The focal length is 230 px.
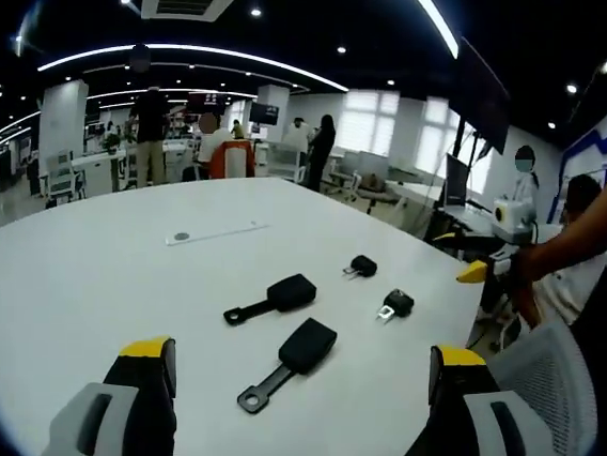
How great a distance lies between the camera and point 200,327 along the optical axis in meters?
0.287

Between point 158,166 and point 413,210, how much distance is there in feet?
10.579

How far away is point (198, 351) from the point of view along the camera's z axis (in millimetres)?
246

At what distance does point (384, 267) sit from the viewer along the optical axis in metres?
0.536

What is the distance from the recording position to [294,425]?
17.6cm

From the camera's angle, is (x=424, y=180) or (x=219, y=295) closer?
(x=219, y=295)

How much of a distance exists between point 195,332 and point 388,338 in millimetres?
298

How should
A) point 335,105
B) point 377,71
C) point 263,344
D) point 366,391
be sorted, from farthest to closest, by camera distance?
1. point 335,105
2. point 377,71
3. point 263,344
4. point 366,391

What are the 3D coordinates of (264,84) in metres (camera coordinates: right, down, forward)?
(-1.184, -4.520, 6.030)

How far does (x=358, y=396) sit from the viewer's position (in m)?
0.218

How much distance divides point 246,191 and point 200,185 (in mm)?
253

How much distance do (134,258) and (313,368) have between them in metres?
0.433

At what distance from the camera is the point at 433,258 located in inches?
24.59

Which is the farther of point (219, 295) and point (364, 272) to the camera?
point (364, 272)

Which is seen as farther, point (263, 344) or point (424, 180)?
point (424, 180)

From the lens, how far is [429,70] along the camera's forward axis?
10.148 feet

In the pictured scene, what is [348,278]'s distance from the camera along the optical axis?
1.546 feet

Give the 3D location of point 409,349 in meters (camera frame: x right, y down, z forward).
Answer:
(0.171, 0.189, 0.295)

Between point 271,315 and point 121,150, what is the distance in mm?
3487

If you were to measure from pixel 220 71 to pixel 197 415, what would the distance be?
7021 mm

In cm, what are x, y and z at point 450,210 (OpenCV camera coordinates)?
(60.7, -8.1, 80.0)

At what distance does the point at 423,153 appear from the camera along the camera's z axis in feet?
13.722

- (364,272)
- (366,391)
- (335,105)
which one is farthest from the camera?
(335,105)
